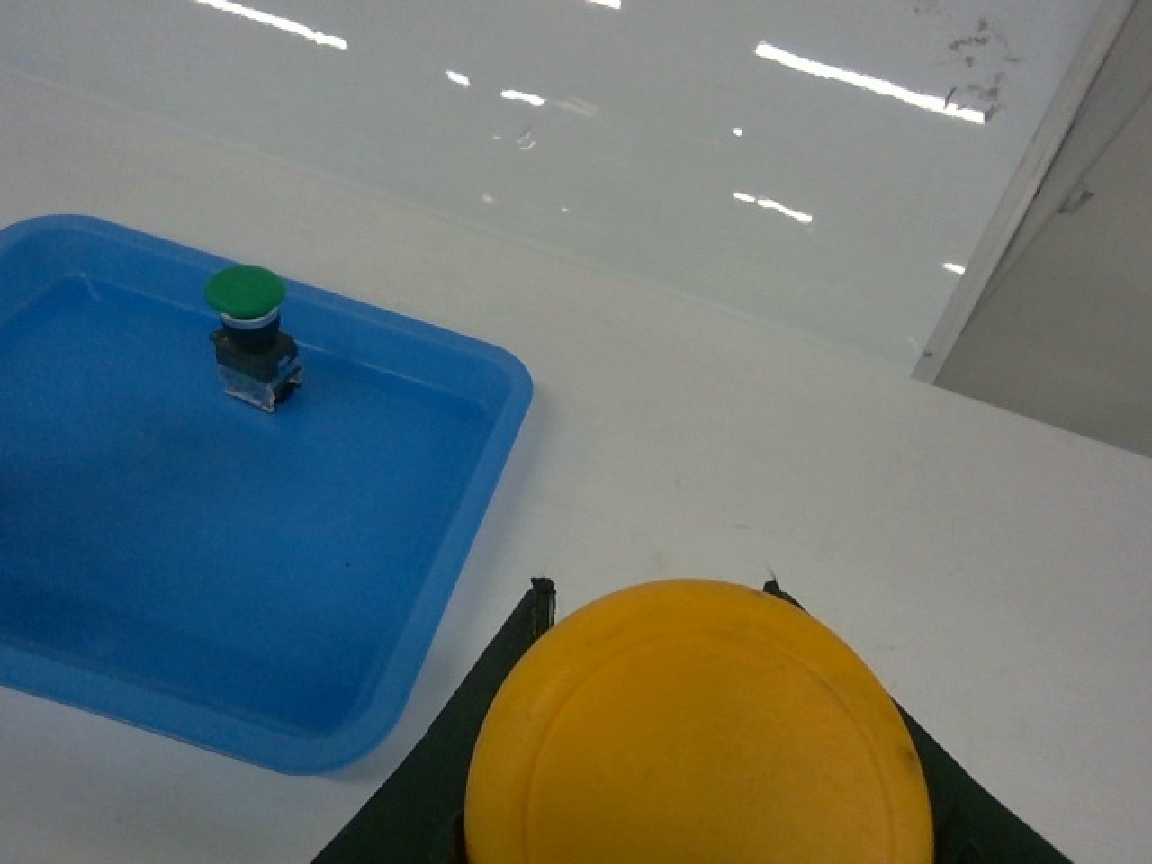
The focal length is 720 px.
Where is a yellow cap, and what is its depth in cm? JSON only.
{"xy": [690, 720], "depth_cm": 6.5}
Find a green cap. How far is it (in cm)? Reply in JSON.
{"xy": [242, 292], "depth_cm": 35.6}
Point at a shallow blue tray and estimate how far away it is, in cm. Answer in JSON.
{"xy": [229, 575], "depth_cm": 34.0}
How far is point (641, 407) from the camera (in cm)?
47.7
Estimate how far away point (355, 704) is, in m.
0.311
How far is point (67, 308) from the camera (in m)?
0.423
